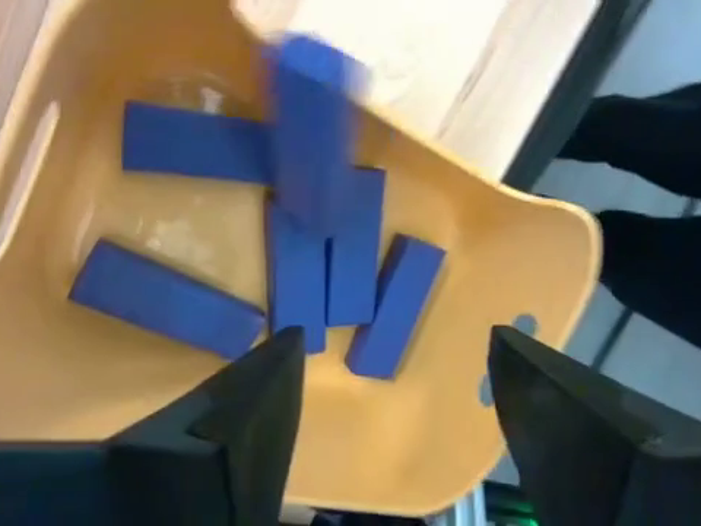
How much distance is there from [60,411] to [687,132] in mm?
681

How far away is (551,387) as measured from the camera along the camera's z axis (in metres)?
0.077

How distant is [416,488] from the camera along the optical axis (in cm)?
20.3

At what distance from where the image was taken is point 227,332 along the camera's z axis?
0.205m

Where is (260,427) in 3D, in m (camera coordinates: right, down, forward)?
(-0.013, 0.025, 0.071)

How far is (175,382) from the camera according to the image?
191 mm

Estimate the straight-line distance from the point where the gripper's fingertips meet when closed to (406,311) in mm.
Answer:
136

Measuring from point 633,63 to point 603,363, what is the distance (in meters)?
0.817

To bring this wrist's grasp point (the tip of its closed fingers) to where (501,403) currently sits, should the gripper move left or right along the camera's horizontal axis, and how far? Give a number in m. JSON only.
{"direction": "right", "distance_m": 0.019}

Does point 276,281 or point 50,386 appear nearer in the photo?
point 50,386

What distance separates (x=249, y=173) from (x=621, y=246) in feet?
2.091

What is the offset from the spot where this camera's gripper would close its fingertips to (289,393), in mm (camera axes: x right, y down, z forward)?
(-23, 4, -21)

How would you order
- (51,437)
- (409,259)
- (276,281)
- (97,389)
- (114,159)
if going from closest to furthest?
1. (51,437)
2. (97,389)
3. (114,159)
4. (276,281)
5. (409,259)

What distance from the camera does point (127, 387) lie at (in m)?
0.174

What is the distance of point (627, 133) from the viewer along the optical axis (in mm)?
645

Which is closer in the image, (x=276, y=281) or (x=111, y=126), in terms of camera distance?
(x=111, y=126)

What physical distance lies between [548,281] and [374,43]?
13.2 centimetres

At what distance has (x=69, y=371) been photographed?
161 millimetres

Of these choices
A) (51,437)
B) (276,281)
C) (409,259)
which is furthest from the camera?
(409,259)

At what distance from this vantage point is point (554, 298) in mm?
203

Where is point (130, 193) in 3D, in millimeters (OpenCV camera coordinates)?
(-87, -28, 189)

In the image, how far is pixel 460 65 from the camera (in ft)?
0.771

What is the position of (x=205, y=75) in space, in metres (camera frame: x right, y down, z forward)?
(-0.058, -0.075, 0.189)

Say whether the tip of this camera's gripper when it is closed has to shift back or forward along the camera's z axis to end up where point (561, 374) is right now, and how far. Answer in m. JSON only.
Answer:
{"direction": "back", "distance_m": 0.031}

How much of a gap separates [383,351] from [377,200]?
0.081 meters

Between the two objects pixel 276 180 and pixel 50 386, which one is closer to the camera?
pixel 50 386
